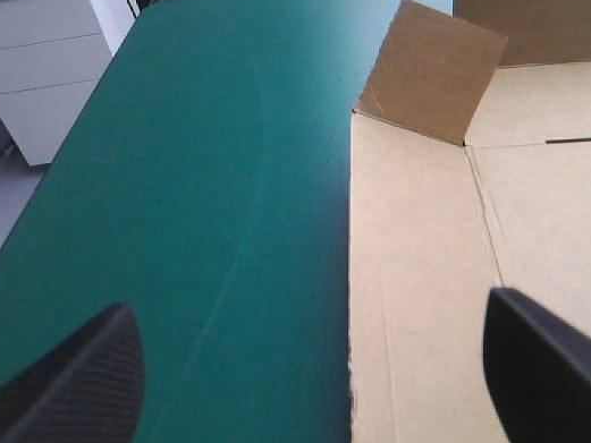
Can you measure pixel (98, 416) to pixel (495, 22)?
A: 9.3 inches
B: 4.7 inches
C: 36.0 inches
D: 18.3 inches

D

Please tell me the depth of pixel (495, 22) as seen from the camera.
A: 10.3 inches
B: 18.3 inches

B

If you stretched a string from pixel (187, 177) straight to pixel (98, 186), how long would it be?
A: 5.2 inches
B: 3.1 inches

B

